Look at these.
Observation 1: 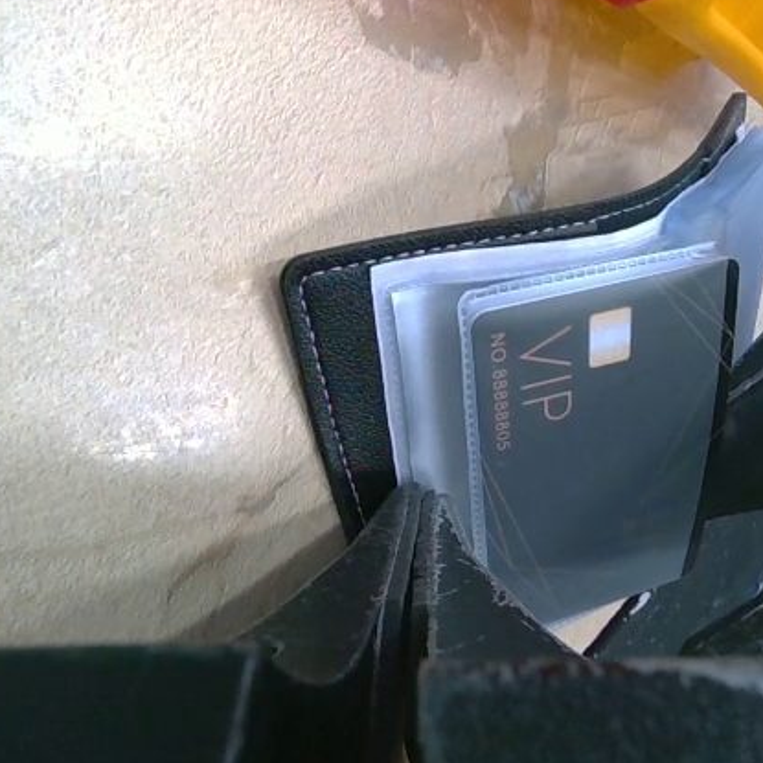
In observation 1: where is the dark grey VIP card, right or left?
right
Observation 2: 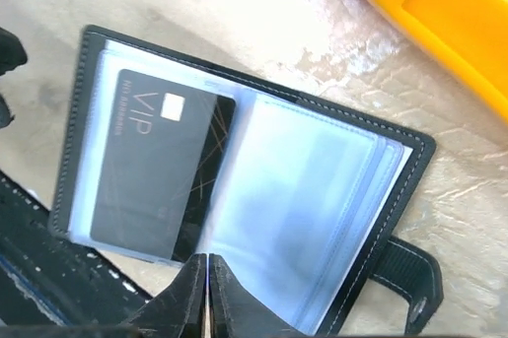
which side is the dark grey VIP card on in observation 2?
left
